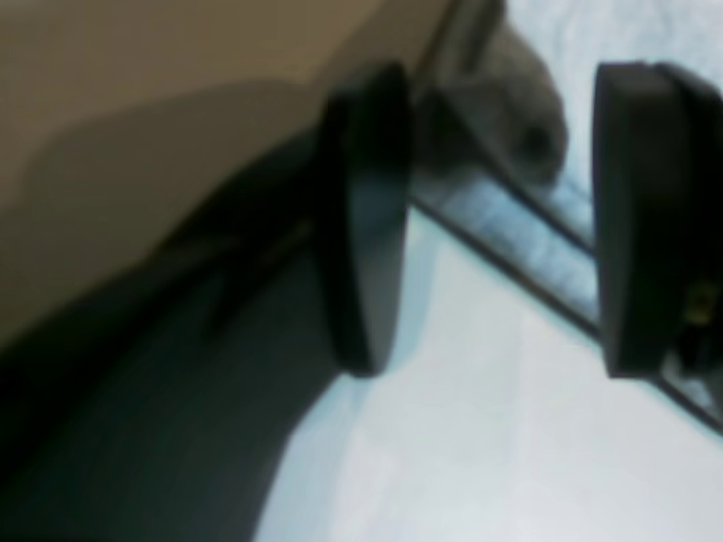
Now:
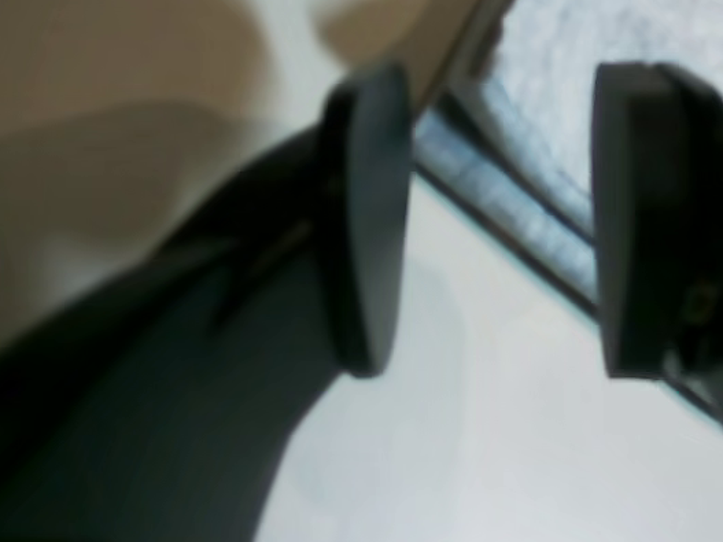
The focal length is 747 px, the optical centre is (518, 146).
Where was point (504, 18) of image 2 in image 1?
out of view
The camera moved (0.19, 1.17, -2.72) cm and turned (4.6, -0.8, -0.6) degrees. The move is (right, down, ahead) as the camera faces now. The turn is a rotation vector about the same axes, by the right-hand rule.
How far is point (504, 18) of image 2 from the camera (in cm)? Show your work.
In image 1: out of view, so can't triangulate
Depth ~ 15.8 cm
